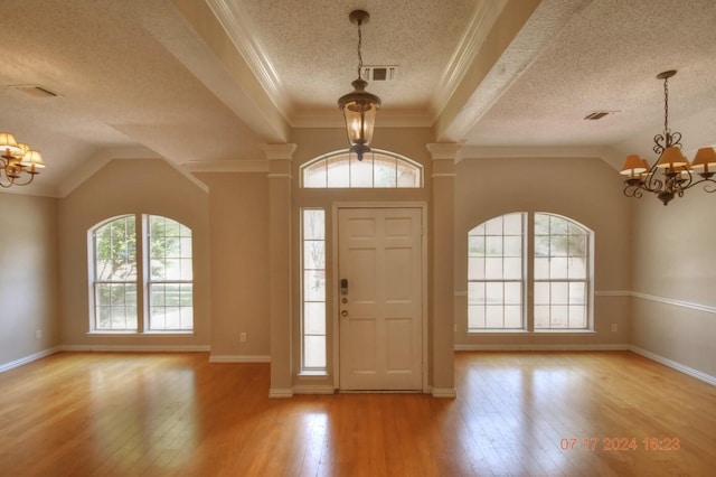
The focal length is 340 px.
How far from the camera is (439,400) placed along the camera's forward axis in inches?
139

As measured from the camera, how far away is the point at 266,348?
477 centimetres

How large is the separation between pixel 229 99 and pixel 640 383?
515cm

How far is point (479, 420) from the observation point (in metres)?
3.13

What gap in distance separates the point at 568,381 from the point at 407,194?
2.89m

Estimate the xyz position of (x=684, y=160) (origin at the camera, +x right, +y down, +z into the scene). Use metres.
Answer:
(2.49, -0.59, 2.60)

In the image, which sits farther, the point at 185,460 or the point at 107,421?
the point at 107,421

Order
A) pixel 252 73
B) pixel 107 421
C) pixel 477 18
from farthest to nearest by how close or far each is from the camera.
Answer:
1. pixel 107 421
2. pixel 252 73
3. pixel 477 18

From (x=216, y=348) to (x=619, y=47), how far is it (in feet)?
17.4

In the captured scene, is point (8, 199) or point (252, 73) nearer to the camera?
point (252, 73)

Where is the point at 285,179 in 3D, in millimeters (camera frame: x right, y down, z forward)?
(-766, -623, 3607)

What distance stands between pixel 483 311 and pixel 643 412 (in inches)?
85.3

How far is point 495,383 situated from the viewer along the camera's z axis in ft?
12.9

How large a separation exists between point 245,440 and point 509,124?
419 cm

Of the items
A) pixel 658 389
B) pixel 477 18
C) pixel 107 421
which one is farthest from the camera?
pixel 658 389

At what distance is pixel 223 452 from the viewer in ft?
8.73

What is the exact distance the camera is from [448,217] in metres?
3.60

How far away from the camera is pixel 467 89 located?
2.53 meters

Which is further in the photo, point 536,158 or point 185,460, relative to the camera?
point 536,158

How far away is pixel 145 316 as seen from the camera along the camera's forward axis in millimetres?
5156

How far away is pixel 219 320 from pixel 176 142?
2.41m

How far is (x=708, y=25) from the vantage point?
2078 mm

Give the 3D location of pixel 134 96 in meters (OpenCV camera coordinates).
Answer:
(-1.86, -1.18, 2.83)
